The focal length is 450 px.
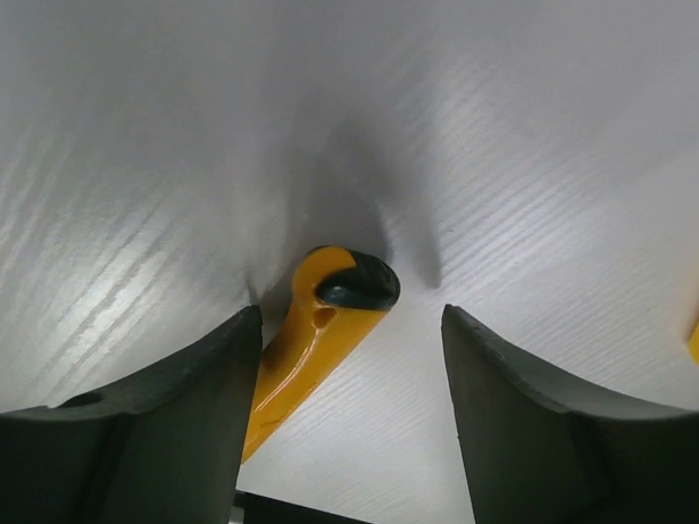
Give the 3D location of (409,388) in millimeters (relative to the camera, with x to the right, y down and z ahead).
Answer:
(26, 55, 192)

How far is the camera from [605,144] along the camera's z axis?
0.123 meters

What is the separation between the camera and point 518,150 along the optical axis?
0.400 feet

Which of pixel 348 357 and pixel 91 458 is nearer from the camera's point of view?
pixel 91 458

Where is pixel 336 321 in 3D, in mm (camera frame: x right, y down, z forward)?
(-4, 17, 127)

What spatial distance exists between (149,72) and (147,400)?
2.90 inches

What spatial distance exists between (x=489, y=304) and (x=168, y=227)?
0.112m

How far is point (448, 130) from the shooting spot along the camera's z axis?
4.60 inches

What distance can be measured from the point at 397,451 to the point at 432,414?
0.037 meters

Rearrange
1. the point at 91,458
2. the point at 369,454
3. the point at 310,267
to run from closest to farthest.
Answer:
the point at 91,458 < the point at 310,267 < the point at 369,454

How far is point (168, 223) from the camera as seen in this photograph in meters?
0.130

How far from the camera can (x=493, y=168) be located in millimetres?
125

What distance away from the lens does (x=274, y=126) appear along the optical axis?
4.46 inches

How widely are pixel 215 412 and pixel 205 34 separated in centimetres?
8.5

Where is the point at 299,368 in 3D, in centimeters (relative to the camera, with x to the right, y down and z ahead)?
(-1.5, 3.3, 13.8)

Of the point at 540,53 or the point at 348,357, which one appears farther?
the point at 348,357

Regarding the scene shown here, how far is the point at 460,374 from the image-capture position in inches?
4.80

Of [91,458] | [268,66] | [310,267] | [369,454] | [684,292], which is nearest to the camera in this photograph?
[91,458]

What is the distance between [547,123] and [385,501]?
0.783 ft

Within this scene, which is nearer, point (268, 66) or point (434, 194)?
point (268, 66)

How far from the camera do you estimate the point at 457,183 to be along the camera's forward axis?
12.8 centimetres

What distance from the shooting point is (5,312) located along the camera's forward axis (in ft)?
0.482

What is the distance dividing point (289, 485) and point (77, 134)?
20.8cm
